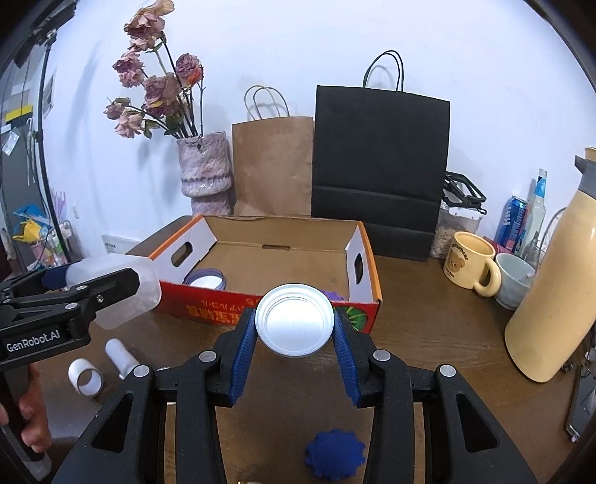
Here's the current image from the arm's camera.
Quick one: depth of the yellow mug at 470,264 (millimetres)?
311

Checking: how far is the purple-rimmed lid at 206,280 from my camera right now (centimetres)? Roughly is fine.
36

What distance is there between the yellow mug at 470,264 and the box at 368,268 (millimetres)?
209

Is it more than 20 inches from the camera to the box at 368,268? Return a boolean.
false

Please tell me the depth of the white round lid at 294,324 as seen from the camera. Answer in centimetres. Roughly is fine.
11

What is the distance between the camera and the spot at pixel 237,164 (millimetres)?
505

